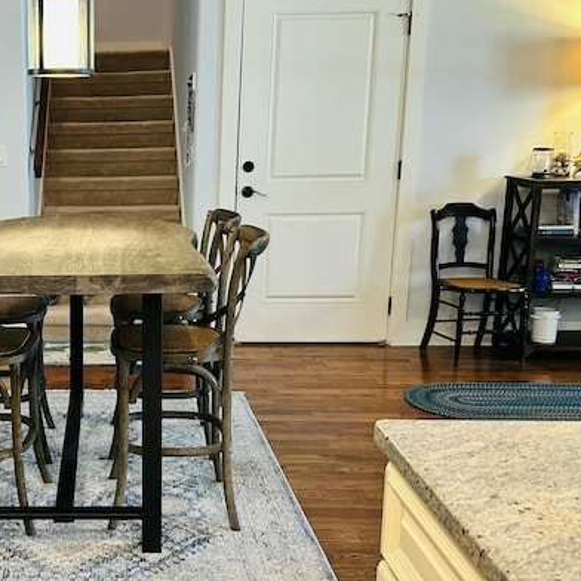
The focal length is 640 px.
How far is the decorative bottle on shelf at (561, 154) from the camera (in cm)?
365.2
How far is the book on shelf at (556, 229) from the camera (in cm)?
360.5
